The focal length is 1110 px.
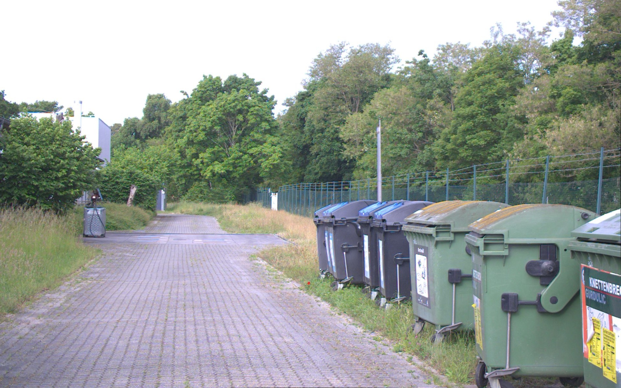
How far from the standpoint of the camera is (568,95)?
57.2m

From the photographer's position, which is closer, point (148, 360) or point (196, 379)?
point (196, 379)

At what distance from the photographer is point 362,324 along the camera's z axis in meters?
13.6

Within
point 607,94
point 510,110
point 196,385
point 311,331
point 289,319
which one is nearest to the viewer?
point 196,385

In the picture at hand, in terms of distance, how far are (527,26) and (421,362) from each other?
65.7 metres

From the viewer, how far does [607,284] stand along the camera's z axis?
6674 millimetres

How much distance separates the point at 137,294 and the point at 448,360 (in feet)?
29.5

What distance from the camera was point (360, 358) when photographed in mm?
10455

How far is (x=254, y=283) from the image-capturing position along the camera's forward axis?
69.5 ft

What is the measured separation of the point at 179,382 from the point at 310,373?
1300mm

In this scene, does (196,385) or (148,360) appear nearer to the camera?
(196,385)

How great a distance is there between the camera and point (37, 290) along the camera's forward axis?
643 inches

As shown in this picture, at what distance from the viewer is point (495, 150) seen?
6730 cm

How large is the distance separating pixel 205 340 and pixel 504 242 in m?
4.57

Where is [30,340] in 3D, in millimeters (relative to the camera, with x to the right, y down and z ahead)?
(-2863, 1545, 11431)

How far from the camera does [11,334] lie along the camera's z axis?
39.7ft

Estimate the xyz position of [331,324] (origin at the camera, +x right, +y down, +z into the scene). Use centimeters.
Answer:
(28, 164, 1363)

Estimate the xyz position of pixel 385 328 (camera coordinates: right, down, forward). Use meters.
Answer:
(0.87, 1.55, 12.51)

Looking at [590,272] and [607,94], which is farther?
[607,94]

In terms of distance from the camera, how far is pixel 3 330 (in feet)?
39.9

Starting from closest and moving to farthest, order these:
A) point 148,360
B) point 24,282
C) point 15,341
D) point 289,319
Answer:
point 148,360
point 15,341
point 289,319
point 24,282

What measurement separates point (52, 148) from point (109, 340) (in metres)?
25.0

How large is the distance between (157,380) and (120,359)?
4.29 feet
